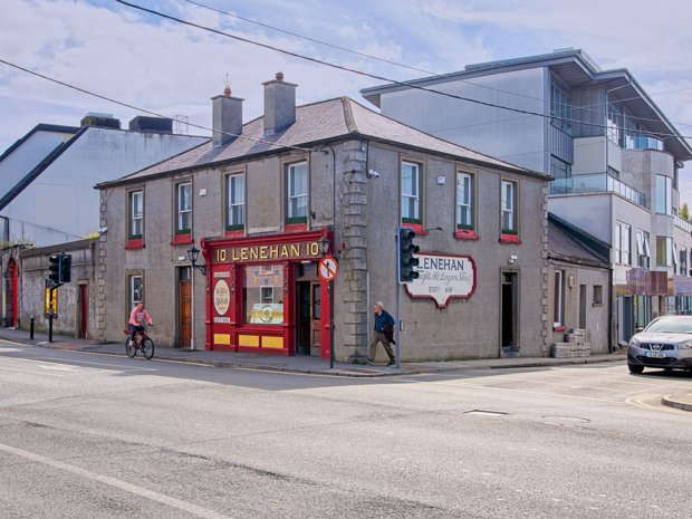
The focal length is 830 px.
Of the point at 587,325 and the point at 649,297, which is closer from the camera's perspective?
the point at 587,325

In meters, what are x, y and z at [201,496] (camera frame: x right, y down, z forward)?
(-1.20, 1.96, 6.89)

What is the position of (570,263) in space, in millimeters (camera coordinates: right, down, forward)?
(8503, 169, 31469)

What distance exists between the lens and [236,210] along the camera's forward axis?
25938 mm

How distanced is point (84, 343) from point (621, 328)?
74.7 ft

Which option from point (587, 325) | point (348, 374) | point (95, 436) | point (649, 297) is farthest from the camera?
point (649, 297)

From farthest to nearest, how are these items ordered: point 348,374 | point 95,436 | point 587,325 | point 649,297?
point 649,297, point 587,325, point 348,374, point 95,436

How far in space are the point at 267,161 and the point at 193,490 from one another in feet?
59.9

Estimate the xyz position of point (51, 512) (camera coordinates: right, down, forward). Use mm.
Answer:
(-2257, 1944, 6387)

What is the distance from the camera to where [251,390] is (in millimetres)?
14914

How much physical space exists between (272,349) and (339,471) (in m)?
16.8

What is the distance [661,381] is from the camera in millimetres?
19672

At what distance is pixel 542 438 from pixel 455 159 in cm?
1622

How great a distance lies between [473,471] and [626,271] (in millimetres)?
32412

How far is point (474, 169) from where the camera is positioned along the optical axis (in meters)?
26.2

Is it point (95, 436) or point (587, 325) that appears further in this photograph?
point (587, 325)

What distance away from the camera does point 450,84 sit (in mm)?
44219

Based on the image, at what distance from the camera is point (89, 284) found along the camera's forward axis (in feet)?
105

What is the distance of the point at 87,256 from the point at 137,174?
4.31m

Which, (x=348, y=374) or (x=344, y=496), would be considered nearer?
(x=344, y=496)

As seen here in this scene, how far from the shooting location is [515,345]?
2795 cm

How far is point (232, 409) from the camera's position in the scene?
1220cm

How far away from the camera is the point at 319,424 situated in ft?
35.3
